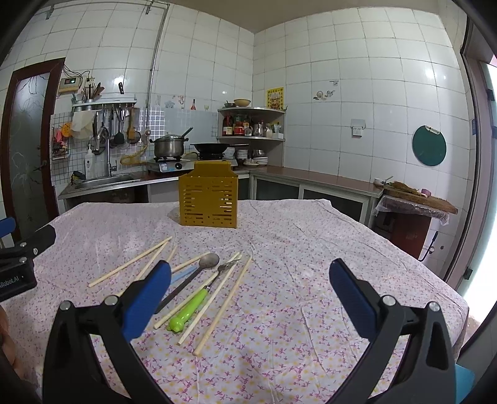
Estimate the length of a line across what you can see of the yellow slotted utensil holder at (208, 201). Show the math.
Actual span ≈ 15.1 cm
Edge pixels: (178, 192), (238, 194)
Span in pixels = √((238 − 178)² + (194 − 192)²) = 60 px
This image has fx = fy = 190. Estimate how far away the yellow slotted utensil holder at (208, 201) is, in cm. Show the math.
Depth = focal length × actual span ÷ span in pixels = 190 × 15.1 ÷ 60 = 47.8 cm
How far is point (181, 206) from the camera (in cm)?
47.0
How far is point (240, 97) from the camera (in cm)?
209.3
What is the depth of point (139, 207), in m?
0.585
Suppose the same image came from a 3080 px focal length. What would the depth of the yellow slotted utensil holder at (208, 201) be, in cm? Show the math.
Depth = focal length × actual span ÷ span in pixels = 3080 × 15.1 ÷ 60 = 775.1 cm
